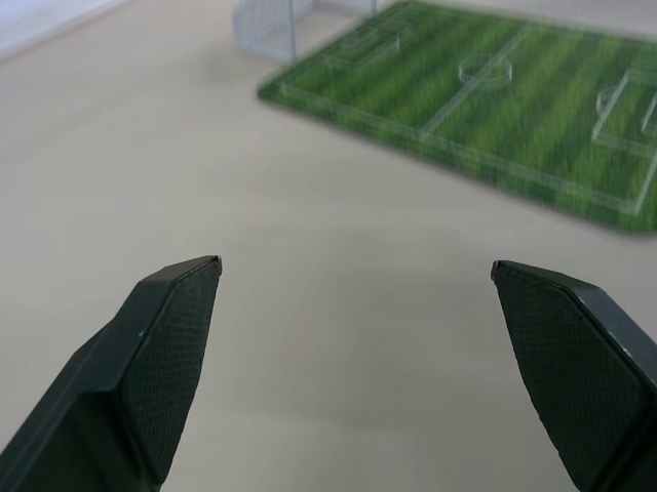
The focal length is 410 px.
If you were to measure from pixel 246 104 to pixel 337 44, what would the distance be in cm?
9.6

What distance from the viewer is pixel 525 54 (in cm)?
27.8

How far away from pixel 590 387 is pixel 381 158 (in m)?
0.170

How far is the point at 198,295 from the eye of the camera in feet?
0.283

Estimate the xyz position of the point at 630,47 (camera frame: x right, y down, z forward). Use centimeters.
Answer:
(20.6, -13.6, 27.2)

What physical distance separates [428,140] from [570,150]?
7.1 cm

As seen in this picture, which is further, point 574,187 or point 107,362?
point 574,187

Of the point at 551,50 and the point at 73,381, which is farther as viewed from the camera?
the point at 551,50

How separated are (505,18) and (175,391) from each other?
36.9 centimetres

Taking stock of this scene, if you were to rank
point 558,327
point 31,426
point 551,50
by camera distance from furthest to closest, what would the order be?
point 551,50, point 558,327, point 31,426

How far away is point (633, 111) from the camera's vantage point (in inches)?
8.72

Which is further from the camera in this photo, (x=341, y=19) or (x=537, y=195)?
(x=341, y=19)

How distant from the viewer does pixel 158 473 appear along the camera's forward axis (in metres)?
0.066

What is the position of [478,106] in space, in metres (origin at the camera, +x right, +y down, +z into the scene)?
(0.089, -0.084, 0.239)

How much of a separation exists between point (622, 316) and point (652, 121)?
0.207 metres

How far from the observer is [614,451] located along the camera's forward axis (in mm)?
61

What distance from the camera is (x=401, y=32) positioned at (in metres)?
0.321

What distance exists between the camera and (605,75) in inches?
9.85

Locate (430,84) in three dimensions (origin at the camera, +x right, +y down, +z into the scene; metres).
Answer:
(0.066, -0.106, 0.262)

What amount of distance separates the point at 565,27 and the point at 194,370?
1.175ft

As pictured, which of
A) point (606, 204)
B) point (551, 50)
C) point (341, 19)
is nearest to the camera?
point (606, 204)

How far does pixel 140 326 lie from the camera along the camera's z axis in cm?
6.5

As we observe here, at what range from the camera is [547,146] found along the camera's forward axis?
0.207 meters
